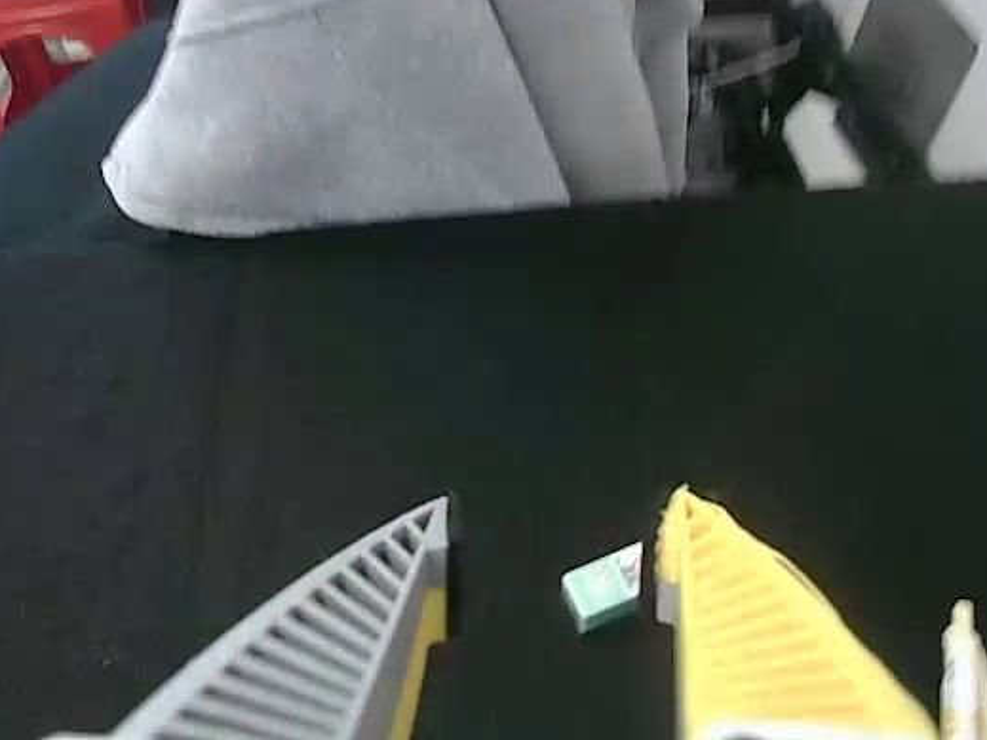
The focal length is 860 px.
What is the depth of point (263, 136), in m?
0.36
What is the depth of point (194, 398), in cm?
33.8
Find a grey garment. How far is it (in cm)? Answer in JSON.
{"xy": [413, 19], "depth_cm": 33.2}
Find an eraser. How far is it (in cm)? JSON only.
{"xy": [601, 588], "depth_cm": 28.8}
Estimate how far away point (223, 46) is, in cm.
33.5
